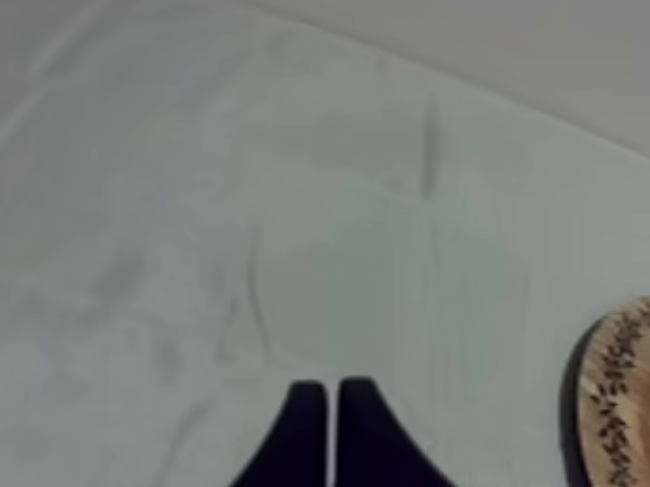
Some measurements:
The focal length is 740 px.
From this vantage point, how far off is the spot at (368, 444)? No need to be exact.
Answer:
It's roughly 10 centimetres from the lens.
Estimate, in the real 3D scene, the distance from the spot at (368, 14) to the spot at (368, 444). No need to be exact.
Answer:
Close to 61 centimetres.
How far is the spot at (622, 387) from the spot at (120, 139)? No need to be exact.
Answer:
I get 36 centimetres.
